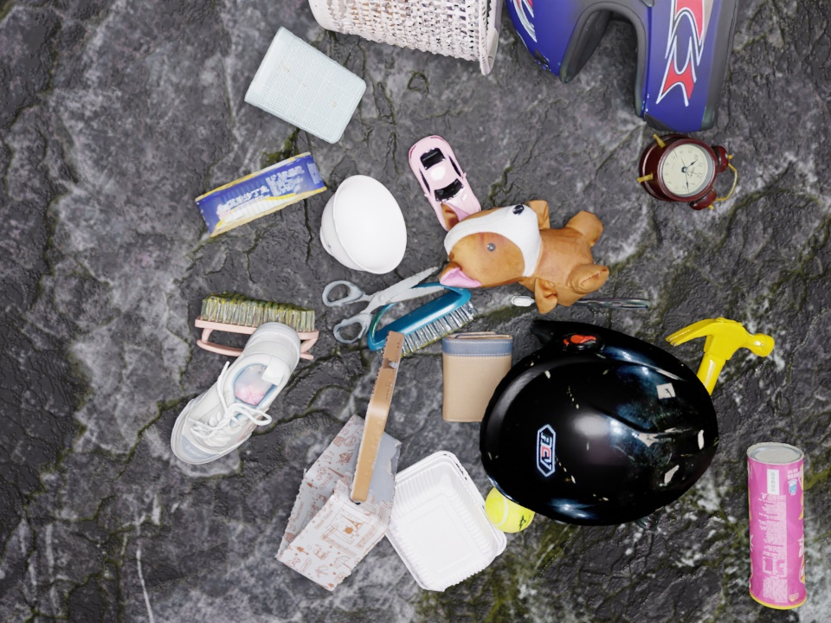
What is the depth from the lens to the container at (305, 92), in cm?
90.2
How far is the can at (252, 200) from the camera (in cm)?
93.0
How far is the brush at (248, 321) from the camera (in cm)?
97.1
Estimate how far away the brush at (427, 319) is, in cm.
98.0
